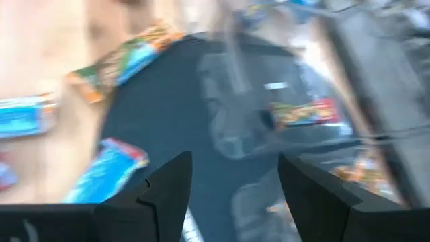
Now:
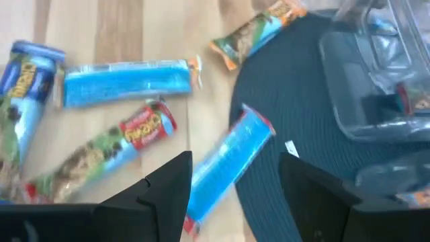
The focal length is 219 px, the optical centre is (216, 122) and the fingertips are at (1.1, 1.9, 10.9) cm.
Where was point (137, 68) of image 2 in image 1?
out of view
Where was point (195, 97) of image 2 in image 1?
[50, 136]
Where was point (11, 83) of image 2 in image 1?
out of view
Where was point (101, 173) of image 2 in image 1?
out of view
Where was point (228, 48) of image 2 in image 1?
[91, 80]
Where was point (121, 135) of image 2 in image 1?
out of view
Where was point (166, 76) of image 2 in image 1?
[11, 117]
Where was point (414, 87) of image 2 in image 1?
[283, 103]
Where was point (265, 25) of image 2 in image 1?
[136, 52]
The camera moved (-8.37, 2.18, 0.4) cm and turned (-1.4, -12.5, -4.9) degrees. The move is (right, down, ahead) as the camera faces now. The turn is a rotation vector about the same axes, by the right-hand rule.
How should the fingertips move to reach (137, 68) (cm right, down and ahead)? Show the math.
Same point in image 1: out of view, so can't triangulate
Estimated depth ≈ 20.1 cm
Right of the camera = (x - centre x) × depth / focal length = (137 - 216) × 20.1 / 219 = -7.3 cm
Down from the camera = (y - centre y) × depth / focal length = (68 - 122) × 20.1 / 219 = -5.0 cm
Offset = (right, down, depth) - fingertips = (-7.3, -5.0, 20.1) - (1.1, 1.9, 10.9) = (-8.4, -6.9, 9.2) cm
Between the fingers? no
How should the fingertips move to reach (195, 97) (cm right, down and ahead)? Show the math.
Same point in image 1: (50, 136)
Lens distortion: small
Without the rotation = (50, 136) rotated by (1.4, 12.5, 4.9) degrees = (115, 119)
Parallax in x = 115 - 195 = -80 px
Pixels from centre = 115 - 216 = -101 px
Depth = (focal length × move right - pixels from centre × move ahead) / parallax = (219 × (-8.37) - (-101) × 0.4) / (-80) = (-1833.03 - (-40.4)) / (-80) = -1792.63 / (-80) = 22.4 cm
Right of the camera = (x - centre x) × depth / focal length = (195 - 216) × 22.4 / 219 = -2.1 cm
Down from the camera = (y - centre y) × depth / focal length = (97 - 122) × 22.4 / 219 = -2.6 cm
Offset = (right, down, depth) - fingertips = (-2.1, -2.6, 22.4) - (1.1, 1.9, 10.9) = (-3.2, -4.5, 11.5) cm
Between the fingers? no
